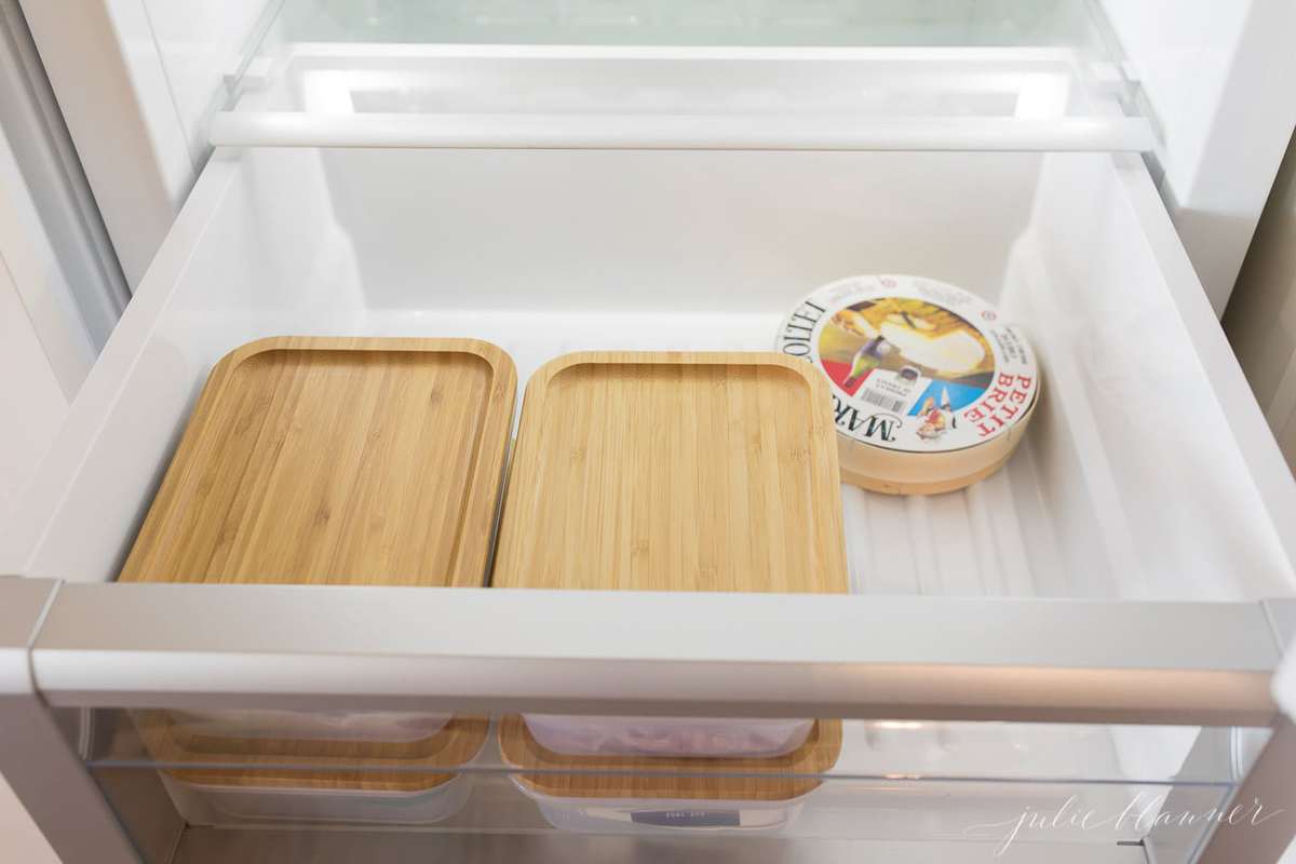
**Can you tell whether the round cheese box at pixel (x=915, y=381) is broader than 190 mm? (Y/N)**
N

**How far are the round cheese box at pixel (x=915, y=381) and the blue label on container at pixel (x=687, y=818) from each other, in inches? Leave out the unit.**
11.0

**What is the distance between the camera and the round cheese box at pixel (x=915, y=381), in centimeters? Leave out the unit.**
93.6

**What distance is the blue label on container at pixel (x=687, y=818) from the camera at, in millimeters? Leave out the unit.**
769

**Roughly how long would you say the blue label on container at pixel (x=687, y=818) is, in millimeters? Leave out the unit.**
45

